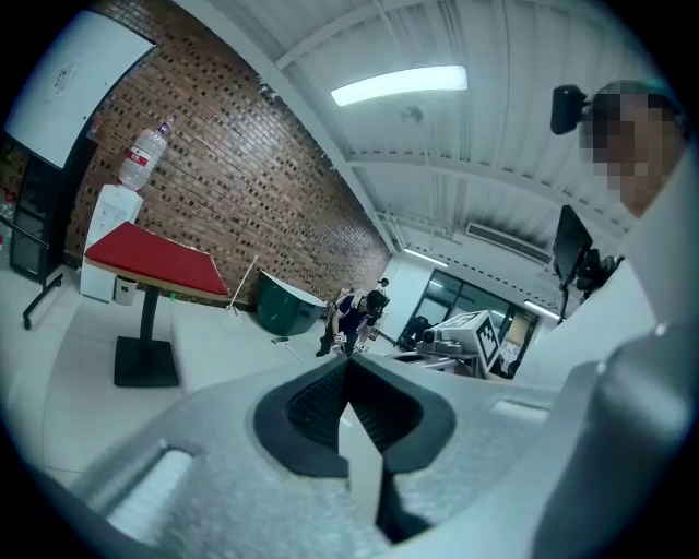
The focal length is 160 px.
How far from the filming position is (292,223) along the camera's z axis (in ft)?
6.99

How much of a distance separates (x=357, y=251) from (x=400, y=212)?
1319mm

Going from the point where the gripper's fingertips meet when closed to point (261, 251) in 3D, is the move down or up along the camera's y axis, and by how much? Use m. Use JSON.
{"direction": "up", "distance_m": 0.362}

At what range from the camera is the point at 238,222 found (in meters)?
1.59

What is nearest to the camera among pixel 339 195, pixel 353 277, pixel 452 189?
pixel 452 189

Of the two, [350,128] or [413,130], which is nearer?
[413,130]

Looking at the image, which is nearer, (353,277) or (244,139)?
(244,139)

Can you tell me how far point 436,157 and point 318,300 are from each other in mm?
2694

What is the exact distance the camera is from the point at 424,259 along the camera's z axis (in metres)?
4.93

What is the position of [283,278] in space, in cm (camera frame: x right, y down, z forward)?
(-99.8, 4.7, 239.8)

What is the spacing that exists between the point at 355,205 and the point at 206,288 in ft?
9.43

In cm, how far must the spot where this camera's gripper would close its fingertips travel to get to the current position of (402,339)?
492.9

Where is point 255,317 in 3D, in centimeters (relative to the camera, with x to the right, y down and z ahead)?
(-130.2, 57.2, 206.8)

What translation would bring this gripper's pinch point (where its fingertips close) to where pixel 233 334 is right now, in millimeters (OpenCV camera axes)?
(-1210, 556, 1344)

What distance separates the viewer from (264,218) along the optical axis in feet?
5.94

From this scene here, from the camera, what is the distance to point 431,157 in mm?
1708

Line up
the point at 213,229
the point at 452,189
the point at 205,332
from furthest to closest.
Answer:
the point at 452,189 → the point at 213,229 → the point at 205,332

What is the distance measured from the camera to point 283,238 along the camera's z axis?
2.13 m

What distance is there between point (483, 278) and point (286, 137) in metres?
5.46

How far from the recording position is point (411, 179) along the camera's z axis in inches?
94.17

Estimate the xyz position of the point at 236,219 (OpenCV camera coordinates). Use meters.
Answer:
(-1.237, -0.613, 1.557)

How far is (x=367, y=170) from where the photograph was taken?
2677mm

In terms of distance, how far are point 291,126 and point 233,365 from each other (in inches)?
100.44

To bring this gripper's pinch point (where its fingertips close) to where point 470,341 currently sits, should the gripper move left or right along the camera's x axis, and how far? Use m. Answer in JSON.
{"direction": "right", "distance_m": 0.140}

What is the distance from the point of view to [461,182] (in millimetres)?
1858

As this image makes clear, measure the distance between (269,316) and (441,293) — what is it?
468.6 cm

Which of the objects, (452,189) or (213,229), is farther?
(452,189)
